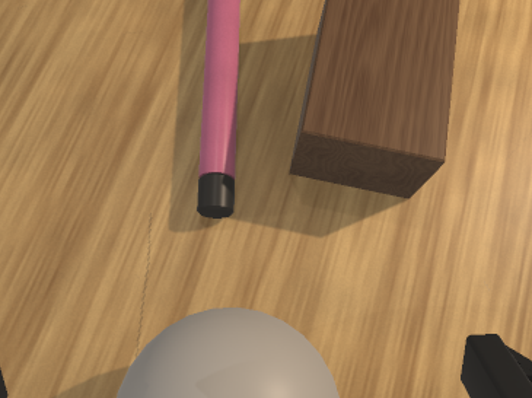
Question: find the forward offset of the marker near (220, 82) from the fingertips along the approach axis
(a) 74 millimeters
(b) 228 millimeters
(c) 130 millimeters
Answer: c

Question: find the forward offset of the block near (378, 88) from the fingertips along the approach axis
(a) 158 millimeters
(b) 102 millimeters
(c) 245 millimeters
(d) 66 millimeters
Answer: b

Question: find the forward offset of the spot at (449, 140) from the fingertips along the approach axis
(a) 65 millimeters
(b) 132 millimeters
Answer: b

Question: find the forward offset of the spot at (57, 107) from the fingertips along the approach axis
(a) 135 millimeters
(b) 200 millimeters
Answer: a

